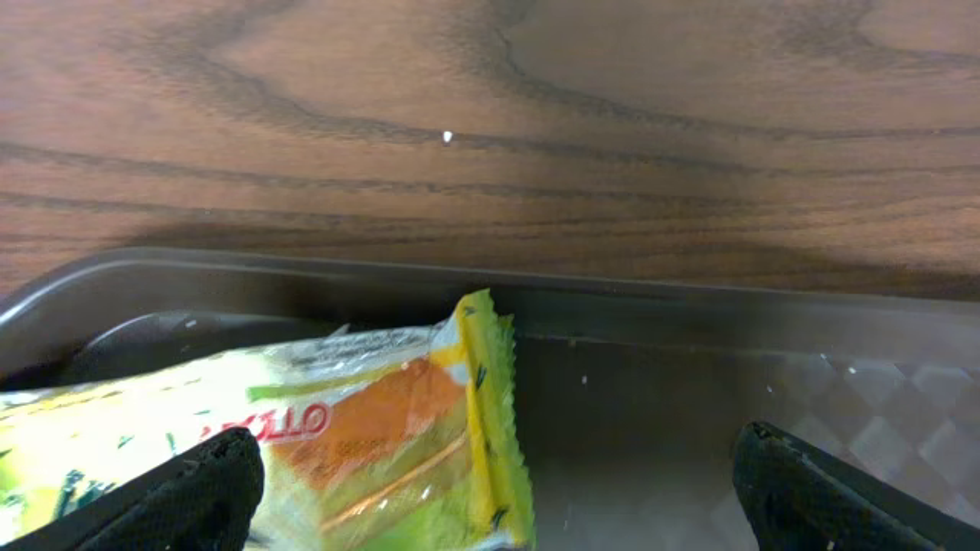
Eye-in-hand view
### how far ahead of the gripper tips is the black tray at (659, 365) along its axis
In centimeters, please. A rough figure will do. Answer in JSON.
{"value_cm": 4}

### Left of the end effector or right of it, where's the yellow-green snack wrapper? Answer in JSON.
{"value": "left"}

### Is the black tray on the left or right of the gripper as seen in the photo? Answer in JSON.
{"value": "right"}

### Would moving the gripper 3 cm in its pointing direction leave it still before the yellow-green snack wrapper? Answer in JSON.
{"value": false}

